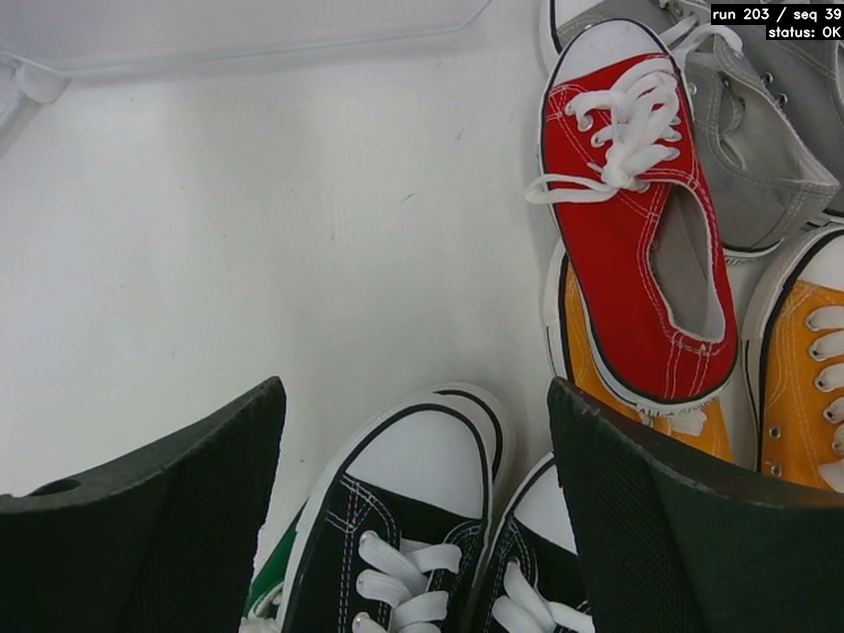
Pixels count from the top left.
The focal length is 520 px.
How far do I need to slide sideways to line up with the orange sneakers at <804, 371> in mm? 208 mm right
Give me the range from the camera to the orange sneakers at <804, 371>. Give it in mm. 272 mm
